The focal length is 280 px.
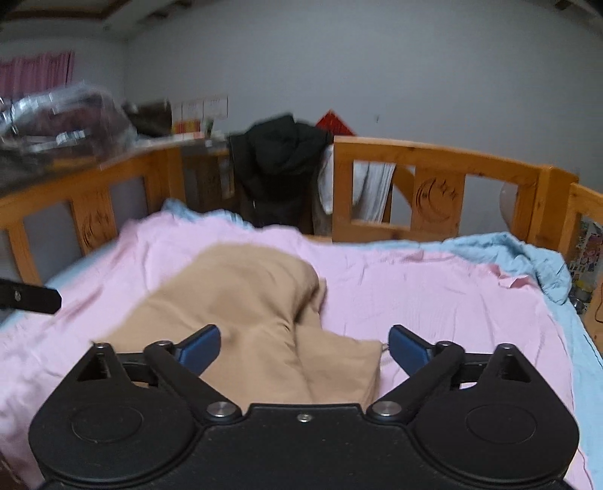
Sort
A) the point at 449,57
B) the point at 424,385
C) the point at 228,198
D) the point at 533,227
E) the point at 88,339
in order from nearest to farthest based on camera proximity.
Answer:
the point at 424,385
the point at 88,339
the point at 533,227
the point at 228,198
the point at 449,57

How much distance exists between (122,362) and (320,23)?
2574mm

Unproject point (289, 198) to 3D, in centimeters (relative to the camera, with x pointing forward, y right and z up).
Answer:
(98.6, -5.7, 21.7)

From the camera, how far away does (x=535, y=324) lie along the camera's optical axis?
0.336 metres

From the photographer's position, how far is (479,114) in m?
1.647

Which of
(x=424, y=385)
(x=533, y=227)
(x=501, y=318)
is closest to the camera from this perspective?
(x=424, y=385)

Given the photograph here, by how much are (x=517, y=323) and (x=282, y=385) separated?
0.383 meters

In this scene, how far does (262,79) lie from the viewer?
207.2 cm

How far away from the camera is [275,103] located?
2136mm

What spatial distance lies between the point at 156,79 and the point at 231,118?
1189 mm

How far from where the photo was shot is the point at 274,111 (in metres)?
2.171

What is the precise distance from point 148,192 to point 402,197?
0.910 meters

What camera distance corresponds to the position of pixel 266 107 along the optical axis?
7.141 feet

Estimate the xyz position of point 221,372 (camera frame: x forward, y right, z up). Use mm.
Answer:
(224, -73, -99)

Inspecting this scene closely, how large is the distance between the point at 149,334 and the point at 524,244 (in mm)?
677

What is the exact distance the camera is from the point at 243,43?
6.409 ft

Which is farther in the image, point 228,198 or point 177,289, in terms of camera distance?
point 228,198

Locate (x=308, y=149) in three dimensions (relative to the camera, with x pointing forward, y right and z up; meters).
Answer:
(0.930, 0.010, 0.383)

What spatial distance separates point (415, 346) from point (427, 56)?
2.348 meters

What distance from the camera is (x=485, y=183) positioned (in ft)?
5.984

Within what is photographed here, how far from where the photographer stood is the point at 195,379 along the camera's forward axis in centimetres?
6.8

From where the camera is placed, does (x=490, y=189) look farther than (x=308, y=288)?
Yes

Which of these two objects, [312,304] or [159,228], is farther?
[159,228]
